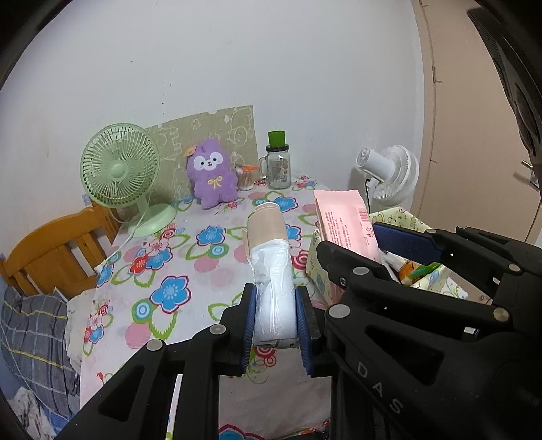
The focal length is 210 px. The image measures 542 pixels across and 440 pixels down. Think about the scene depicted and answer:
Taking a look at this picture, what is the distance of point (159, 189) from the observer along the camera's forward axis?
2.130 feet

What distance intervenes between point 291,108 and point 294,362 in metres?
0.782

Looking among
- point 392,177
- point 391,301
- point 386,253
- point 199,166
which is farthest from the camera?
point 392,177

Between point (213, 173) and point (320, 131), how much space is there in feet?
1.589

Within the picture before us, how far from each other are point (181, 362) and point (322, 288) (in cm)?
26.6

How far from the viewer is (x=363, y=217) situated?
14.2 cm

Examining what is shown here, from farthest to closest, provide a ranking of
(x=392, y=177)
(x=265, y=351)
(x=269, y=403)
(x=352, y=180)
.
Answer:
(x=352, y=180) → (x=392, y=177) → (x=265, y=351) → (x=269, y=403)

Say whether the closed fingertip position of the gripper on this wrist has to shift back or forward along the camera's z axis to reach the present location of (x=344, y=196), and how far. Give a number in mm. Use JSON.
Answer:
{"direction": "forward", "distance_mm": 22}

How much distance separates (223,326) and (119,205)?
0.531 m

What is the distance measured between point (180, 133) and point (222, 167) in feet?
0.664

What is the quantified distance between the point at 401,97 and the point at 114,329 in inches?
57.62

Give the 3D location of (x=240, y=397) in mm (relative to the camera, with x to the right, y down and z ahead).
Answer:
(-41, 201, 201)

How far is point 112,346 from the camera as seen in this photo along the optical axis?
24.5 centimetres

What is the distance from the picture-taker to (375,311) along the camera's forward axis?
2.69 inches

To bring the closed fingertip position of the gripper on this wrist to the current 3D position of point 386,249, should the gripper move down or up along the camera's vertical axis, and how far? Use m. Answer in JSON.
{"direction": "up", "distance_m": 0.026}

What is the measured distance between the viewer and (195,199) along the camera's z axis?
0.684m

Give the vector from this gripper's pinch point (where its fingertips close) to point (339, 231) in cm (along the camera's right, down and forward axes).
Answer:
(4.5, -3.9, 0.6)

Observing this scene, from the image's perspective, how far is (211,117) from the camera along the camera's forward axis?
1.953 feet

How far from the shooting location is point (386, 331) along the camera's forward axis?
2.02 inches

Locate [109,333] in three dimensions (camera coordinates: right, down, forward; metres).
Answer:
(-0.303, 0.180, 0.266)

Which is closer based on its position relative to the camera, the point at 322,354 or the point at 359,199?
the point at 322,354

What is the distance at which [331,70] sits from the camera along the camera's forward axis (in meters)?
0.623

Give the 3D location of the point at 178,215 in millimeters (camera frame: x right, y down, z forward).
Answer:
(-296, -65, 600)

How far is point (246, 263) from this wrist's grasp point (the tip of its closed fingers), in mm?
277

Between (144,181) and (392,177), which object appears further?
(392,177)

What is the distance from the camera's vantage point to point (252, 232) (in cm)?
14.3

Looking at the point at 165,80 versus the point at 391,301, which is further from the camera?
the point at 165,80
